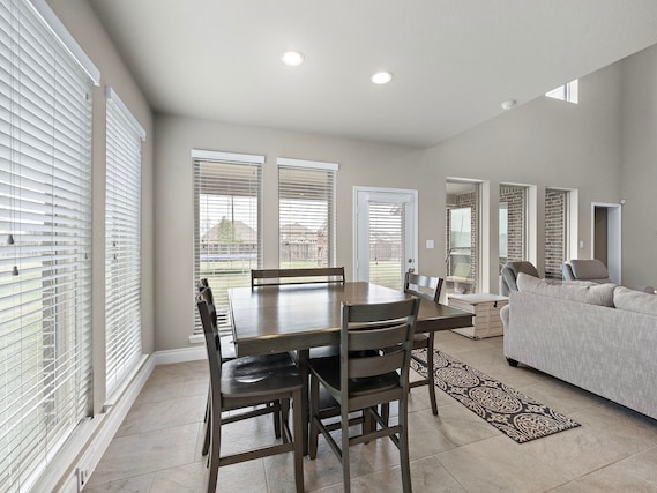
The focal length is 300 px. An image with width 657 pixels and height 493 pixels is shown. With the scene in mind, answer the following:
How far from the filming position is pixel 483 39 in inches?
78.2

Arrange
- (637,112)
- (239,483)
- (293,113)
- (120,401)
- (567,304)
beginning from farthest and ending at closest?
(637,112) > (293,113) > (567,304) > (120,401) > (239,483)

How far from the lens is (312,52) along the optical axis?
211 cm

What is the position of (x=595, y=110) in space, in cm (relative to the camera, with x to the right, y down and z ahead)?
(511, -262, 582)

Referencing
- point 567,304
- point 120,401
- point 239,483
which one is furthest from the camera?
point 567,304

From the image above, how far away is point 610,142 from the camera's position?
5.93m

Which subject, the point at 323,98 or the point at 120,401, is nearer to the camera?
the point at 120,401

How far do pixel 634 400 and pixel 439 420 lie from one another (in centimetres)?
136

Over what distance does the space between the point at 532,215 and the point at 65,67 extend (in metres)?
6.13

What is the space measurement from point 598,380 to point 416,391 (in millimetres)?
1369

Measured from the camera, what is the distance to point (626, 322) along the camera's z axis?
7.10ft

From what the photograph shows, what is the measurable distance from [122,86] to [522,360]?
4218 millimetres

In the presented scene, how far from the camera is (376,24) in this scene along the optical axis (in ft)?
6.07

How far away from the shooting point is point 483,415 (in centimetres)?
224

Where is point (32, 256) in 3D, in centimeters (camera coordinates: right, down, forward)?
(-124, 4, 122)

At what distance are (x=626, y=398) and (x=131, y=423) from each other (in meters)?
3.55

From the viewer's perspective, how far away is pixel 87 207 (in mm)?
1697

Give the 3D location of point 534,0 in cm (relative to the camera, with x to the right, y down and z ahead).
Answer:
(113, -136, 167)

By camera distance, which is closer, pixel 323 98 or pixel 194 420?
pixel 194 420

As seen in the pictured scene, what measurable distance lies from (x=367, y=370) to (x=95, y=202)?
1.83m

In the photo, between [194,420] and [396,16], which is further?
[194,420]

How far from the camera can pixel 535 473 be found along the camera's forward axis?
5.50ft

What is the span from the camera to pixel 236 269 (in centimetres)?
347
